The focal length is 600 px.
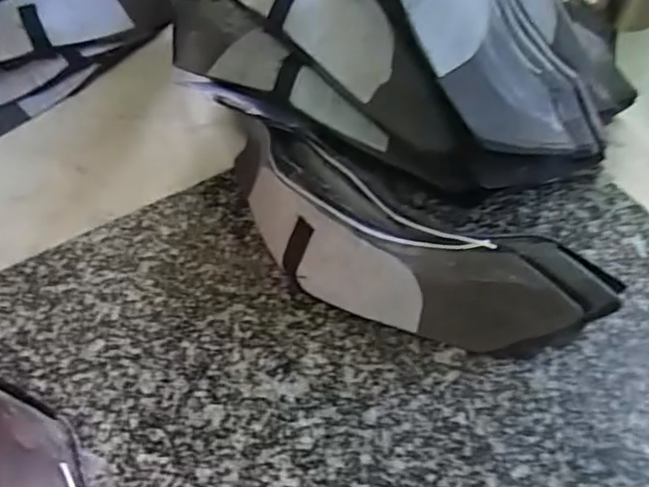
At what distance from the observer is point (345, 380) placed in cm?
35.5

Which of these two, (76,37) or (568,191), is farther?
(76,37)

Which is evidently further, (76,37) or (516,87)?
(76,37)

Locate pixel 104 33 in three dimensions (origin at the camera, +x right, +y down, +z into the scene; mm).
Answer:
(-193, -184, 524)

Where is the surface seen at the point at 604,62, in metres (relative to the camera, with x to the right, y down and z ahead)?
(0.234, -0.151, 0.499)

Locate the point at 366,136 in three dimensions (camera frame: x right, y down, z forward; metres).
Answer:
(0.028, -0.072, 0.403)

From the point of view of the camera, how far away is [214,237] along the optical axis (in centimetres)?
41.6

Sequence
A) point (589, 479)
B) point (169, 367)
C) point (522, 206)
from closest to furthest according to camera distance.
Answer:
point (589, 479)
point (169, 367)
point (522, 206)

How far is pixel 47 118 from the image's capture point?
50.5 cm

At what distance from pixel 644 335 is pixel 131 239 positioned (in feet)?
1.114

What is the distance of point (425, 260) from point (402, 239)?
0.018 m

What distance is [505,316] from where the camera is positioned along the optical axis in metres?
0.344

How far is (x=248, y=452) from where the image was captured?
331mm

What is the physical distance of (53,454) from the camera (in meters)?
0.325

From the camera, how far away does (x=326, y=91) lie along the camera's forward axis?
394mm

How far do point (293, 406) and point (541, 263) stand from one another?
161mm

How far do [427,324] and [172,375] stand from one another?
15.6cm

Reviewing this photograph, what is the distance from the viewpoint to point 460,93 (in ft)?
1.200

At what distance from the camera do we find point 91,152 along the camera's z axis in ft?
1.597

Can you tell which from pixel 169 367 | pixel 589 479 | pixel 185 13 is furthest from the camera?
pixel 185 13

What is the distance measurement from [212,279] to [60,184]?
0.564 feet

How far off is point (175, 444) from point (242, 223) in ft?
0.513

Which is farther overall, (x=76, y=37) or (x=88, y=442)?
(x=76, y=37)
